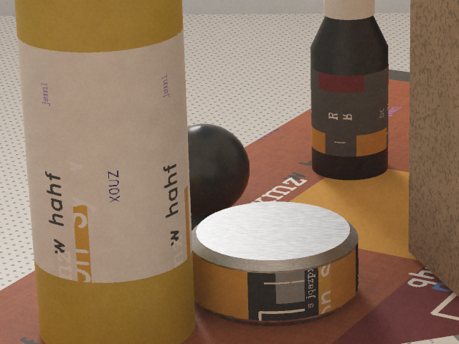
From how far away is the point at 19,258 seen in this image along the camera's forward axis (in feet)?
9.709

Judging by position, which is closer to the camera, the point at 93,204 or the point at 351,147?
the point at 93,204

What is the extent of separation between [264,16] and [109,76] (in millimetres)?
3756

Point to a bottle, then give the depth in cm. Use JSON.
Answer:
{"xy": [349, 93], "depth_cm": 97.3}

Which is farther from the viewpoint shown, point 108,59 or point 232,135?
point 232,135

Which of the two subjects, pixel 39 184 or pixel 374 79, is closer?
pixel 39 184

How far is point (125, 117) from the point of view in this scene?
29.03 inches

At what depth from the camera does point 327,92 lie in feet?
3.209

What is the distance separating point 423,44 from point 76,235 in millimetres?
202

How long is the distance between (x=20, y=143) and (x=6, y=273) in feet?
2.269

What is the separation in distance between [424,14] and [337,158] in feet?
0.610

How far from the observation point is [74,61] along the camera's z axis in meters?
0.727

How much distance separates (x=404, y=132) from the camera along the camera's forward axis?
107.0 centimetres

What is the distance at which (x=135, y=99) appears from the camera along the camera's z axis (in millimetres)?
736

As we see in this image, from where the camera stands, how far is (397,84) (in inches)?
45.95

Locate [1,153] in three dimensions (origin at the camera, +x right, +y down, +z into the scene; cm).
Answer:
(-48.0, -4.0, 349.3)

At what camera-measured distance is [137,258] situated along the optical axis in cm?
76.2

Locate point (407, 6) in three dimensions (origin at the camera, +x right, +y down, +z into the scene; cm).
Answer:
(47.8, -44.5, 445.2)
